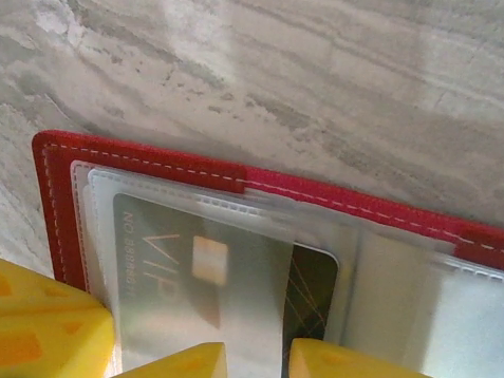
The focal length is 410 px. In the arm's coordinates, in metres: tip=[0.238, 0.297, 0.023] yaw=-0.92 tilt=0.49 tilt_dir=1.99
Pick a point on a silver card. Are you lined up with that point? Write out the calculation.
Silver card: at (182, 277)
Going straight down, the gripper lands at: (268, 350)
Gap right in the picture ≈ -0.023 m
Gap up in the picture ≈ 0.015 m
Picture right, in the arm's axes = (cos(yaw), sin(yaw)) = (cos(-0.92), sin(-0.92)) = (0.606, -0.796)
Picture up, in the arm's axes = (-sin(yaw), cos(yaw)) = (0.796, 0.606)
Move = gap right × picture right + gap up × picture up = -0.023 × (0.606, -0.796) + 0.015 × (0.796, 0.606) = (-0.002, 0.027) m
New position = tip + move = (0.238, 0.297) + (-0.002, 0.027) = (0.236, 0.324) m
Length of the move = √((-0.002)² + 0.027²) = 0.027 m
Lined up (within 0.02 m)? 0.027 ≥ 0.02, so no
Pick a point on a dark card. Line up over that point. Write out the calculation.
Dark card: at (314, 287)
Going straight down, the gripper lands at: (268, 350)
Gap right in the picture ≈ 0.011 m
Gap up in the picture ≈ 0.019 m
Picture right, in the arm's axes = (cos(yaw), sin(yaw)) = (cos(-0.92), sin(-0.92)) = (0.606, -0.796)
Picture up, in the arm's axes = (-sin(yaw), cos(yaw)) = (0.796, 0.606)
Move = gap right × picture right + gap up × picture up = 0.011 × (0.606, -0.796) + 0.019 × (0.796, 0.606) = (0.022, 0.003) m
New position = tip + move = (0.238, 0.297) + (0.022, 0.003) = (0.260, 0.300) m
Length of the move = √(0.022² + 0.003²) = 0.022 m
Lined up before the move (within 0.02 m)? 0.022 ≥ 0.02, so no
